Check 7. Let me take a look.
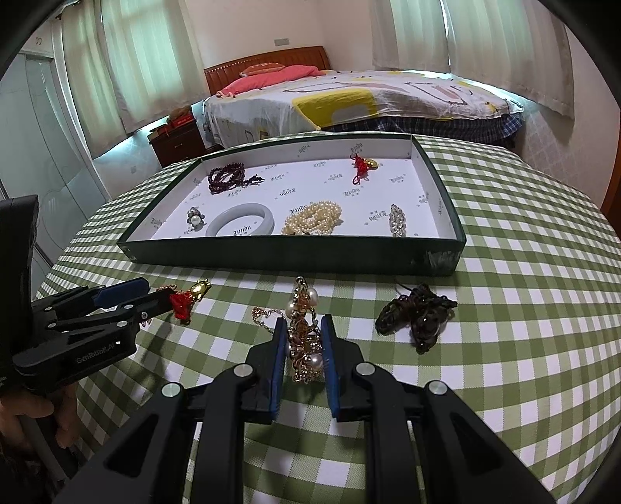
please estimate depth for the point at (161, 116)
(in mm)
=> 1661
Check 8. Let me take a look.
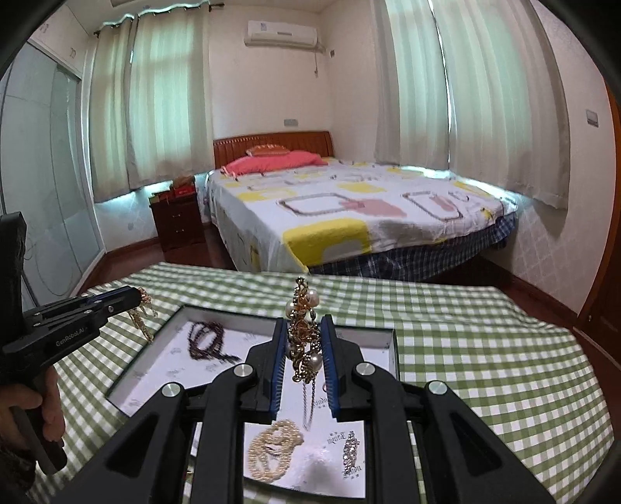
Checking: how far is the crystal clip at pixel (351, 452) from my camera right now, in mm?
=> 176
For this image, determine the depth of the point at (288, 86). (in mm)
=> 2169
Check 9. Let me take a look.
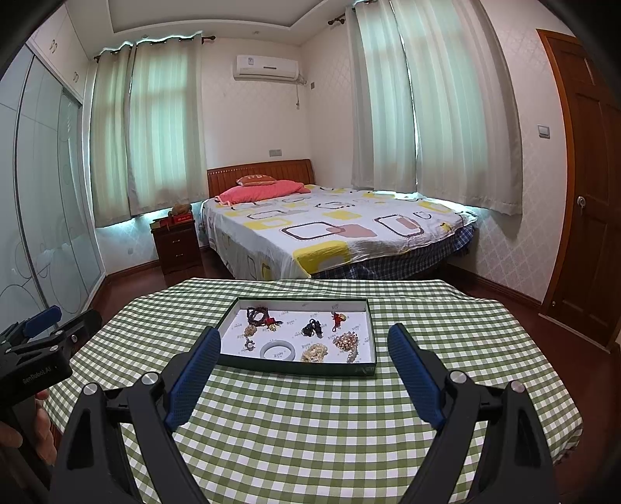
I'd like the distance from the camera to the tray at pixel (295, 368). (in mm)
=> 392
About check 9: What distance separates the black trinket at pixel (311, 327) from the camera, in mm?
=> 513
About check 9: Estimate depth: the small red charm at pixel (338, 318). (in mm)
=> 543
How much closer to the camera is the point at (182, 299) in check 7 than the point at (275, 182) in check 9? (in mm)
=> 2269
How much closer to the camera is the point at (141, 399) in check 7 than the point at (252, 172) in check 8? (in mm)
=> 1786
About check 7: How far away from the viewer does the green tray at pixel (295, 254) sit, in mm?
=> 163
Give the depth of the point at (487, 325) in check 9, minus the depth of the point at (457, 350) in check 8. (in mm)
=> 171
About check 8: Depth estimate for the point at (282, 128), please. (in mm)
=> 2382
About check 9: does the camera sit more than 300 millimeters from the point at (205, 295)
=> Yes
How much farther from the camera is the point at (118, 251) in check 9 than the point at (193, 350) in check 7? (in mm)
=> 1946
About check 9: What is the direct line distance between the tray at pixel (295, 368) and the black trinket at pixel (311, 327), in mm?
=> 133
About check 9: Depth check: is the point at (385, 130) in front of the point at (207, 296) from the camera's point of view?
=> No
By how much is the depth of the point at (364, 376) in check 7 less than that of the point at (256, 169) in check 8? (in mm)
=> 1832
